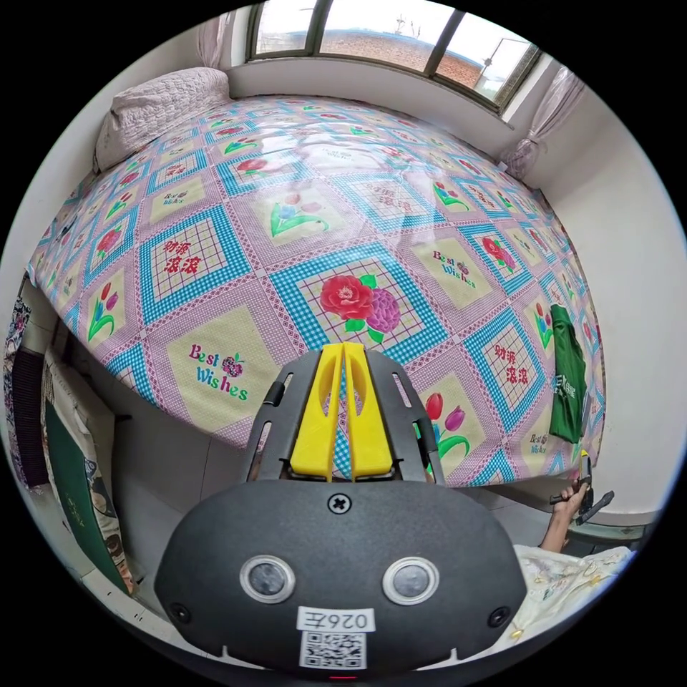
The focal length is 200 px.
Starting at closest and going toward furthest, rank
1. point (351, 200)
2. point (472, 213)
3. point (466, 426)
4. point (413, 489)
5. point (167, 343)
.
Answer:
point (413, 489) → point (167, 343) → point (466, 426) → point (351, 200) → point (472, 213)

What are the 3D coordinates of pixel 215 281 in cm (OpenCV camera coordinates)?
(-24.9, -12.9, 32.5)

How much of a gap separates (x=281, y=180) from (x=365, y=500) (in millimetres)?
653

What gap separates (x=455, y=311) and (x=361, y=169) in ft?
1.752

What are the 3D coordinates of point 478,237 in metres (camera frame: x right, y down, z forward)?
(0.423, -0.354, 0.500)

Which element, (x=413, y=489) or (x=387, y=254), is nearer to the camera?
(x=413, y=489)

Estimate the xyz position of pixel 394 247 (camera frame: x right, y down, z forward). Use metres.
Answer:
(0.110, -0.230, 0.413)

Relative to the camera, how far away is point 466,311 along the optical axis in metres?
0.403

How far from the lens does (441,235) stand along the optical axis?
0.459 metres

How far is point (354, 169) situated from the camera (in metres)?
0.480

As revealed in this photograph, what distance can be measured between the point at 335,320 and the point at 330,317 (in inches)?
0.42

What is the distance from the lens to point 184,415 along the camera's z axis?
0.877 ft

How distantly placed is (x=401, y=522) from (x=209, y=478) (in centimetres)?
136.2

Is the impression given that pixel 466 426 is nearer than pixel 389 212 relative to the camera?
Yes

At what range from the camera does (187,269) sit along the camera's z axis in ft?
1.048

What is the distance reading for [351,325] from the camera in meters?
0.348

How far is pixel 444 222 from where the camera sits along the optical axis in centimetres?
48.1

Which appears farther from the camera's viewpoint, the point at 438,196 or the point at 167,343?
the point at 438,196

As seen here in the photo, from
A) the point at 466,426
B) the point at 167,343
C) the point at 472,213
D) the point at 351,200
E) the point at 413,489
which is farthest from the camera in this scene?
the point at 472,213

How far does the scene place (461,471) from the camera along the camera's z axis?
0.326m

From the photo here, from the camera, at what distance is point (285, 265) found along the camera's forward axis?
0.356 metres

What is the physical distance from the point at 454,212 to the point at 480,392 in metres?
0.566

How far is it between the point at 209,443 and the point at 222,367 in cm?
97.8
